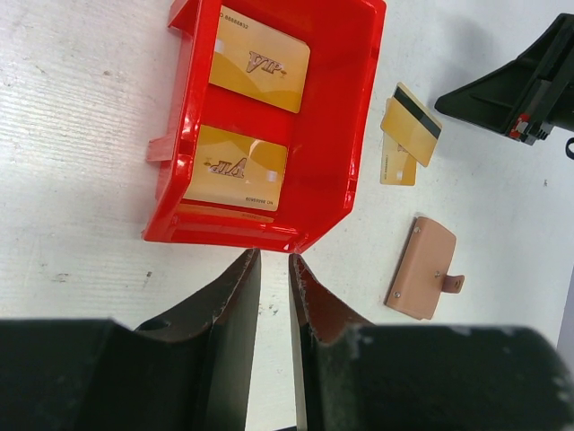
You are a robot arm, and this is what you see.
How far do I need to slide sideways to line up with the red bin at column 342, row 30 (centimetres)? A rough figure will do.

4 centimetres to the right.

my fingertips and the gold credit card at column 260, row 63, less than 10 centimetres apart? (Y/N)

N.

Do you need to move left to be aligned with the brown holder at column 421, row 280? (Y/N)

N.

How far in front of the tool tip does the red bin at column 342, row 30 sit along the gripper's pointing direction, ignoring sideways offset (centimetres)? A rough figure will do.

18 centimetres.

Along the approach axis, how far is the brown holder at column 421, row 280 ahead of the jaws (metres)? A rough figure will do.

0.12 metres.

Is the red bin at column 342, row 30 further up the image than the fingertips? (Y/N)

Y.

